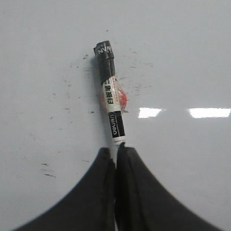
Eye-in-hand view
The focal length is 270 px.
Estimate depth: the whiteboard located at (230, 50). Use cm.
Approximately 32.4 centimeters
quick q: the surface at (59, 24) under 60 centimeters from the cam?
Yes
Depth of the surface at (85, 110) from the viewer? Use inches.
Approximately 12.7 inches
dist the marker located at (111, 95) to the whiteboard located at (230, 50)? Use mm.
Approximately 154 millimeters
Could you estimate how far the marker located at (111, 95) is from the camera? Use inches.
Approximately 11.7 inches
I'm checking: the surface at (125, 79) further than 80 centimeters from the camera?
No
